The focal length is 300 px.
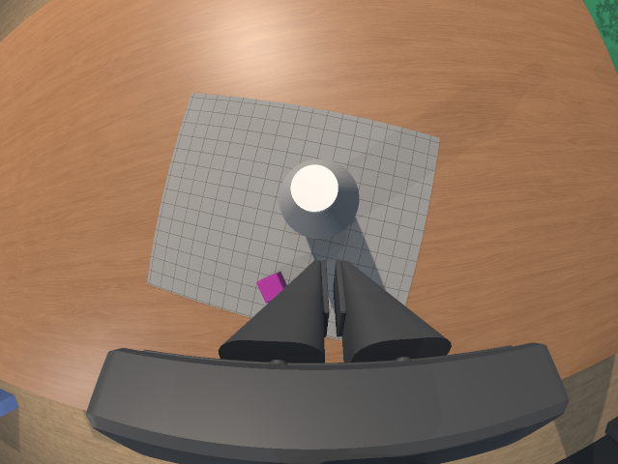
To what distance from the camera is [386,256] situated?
1.220ft

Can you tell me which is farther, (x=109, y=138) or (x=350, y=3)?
(x=109, y=138)

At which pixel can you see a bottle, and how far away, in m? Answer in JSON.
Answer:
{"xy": [318, 197], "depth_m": 0.190}

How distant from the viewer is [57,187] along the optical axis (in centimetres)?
41.8

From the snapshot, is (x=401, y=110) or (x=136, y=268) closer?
(x=401, y=110)

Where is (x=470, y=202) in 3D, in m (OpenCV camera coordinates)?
(0.214, -0.039, 0.364)

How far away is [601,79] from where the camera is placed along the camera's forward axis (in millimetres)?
337

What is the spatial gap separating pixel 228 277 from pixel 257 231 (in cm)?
7.3

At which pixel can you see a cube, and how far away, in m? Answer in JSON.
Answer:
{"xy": [271, 286], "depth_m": 0.355}

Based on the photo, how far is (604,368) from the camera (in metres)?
1.032

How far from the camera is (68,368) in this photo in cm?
41.8

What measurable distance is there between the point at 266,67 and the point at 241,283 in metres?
0.303

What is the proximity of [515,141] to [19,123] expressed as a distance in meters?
0.963

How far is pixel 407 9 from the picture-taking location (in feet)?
1.213

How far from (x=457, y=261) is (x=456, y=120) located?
0.630 feet

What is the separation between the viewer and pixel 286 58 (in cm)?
38.4

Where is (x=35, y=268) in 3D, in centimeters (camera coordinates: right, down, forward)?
(-53.6, 7.1, 42.4)

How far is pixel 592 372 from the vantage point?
1042 millimetres
